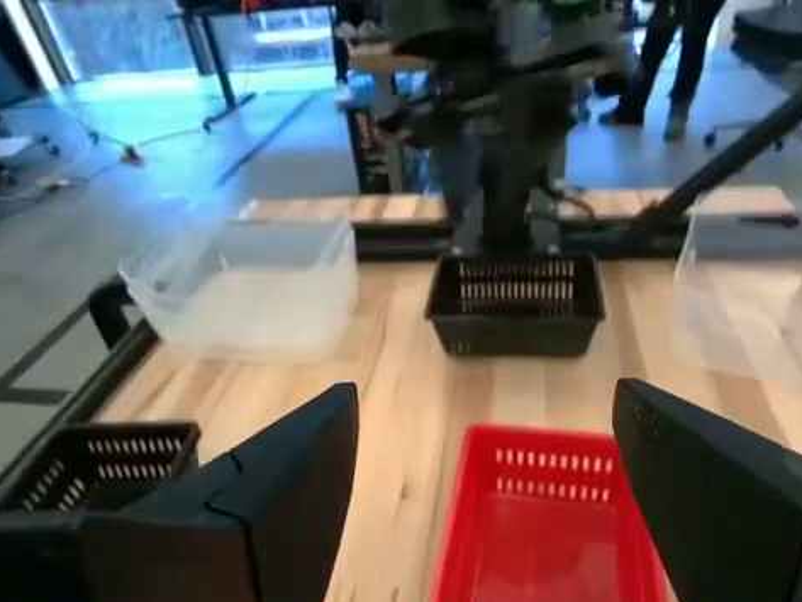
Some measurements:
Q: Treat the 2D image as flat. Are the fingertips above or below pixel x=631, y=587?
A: above
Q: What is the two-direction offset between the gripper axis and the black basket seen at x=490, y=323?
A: right 3.8 cm, down 12.0 cm
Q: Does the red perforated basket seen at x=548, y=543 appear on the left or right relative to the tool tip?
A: right
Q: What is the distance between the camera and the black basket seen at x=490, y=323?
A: 48.6 cm
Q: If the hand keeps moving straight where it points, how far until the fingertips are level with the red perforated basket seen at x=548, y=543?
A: 18.6 cm
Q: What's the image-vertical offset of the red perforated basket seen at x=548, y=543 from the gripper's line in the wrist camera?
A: down 20.8 cm
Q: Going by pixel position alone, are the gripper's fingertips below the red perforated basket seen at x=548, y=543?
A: no
